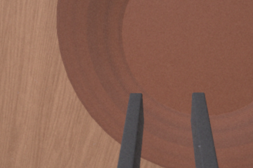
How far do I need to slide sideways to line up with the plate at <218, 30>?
Right: 41 mm.
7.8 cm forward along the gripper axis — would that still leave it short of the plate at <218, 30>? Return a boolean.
True
